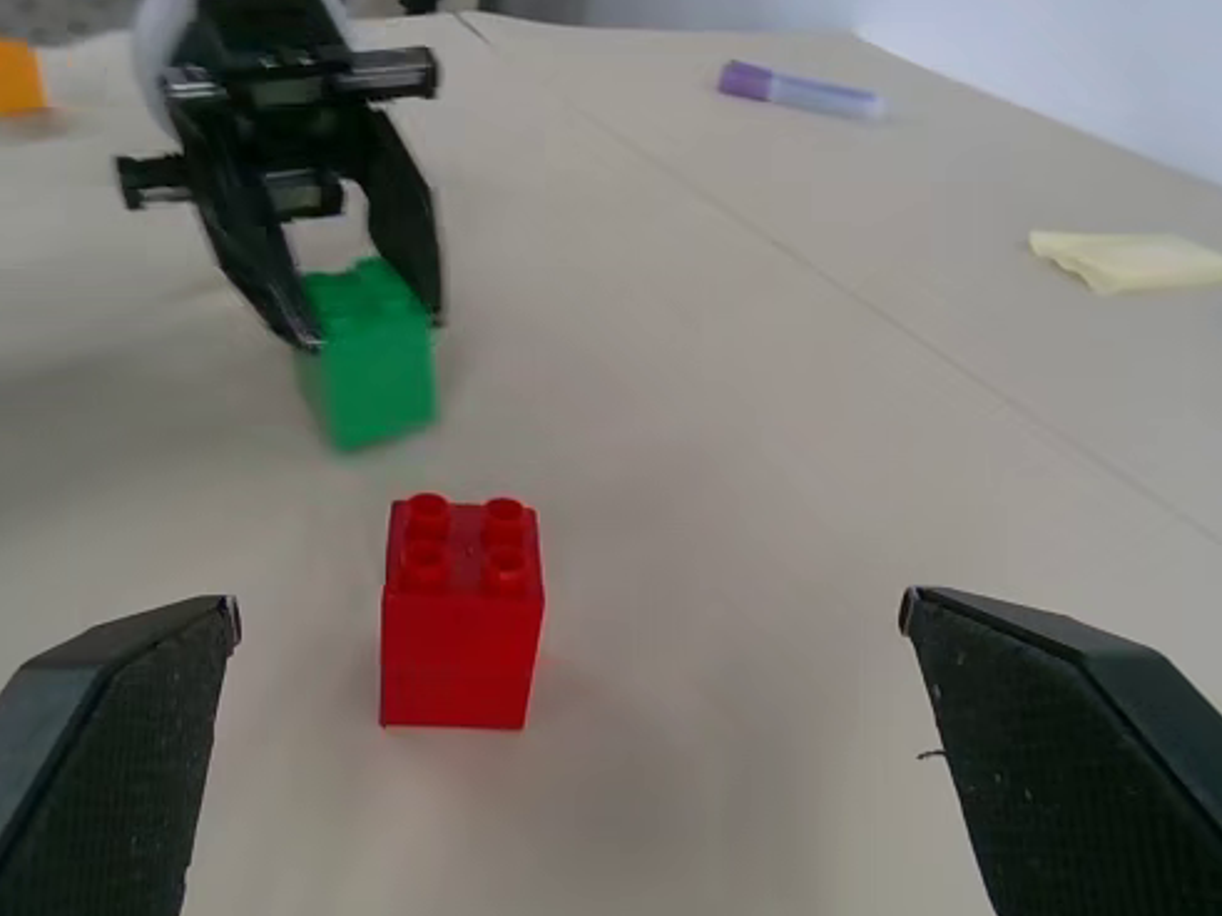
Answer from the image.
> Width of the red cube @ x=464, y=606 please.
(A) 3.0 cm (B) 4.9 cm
A
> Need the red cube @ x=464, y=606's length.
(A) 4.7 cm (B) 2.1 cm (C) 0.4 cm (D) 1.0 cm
A
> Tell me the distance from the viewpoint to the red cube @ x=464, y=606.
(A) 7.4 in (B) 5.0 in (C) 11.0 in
A
